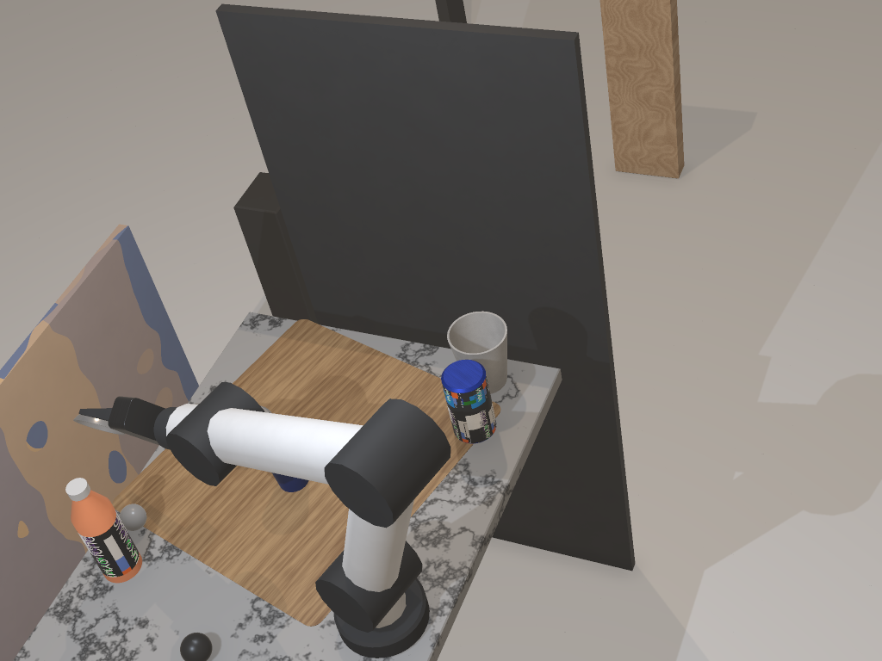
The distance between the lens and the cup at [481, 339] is 6.7 feet.
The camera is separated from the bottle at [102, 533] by 5.9 feet.
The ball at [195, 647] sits 5.7 feet from the camera.
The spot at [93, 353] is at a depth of 7.2 feet.
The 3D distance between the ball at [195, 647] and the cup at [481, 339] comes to 2.1 feet.
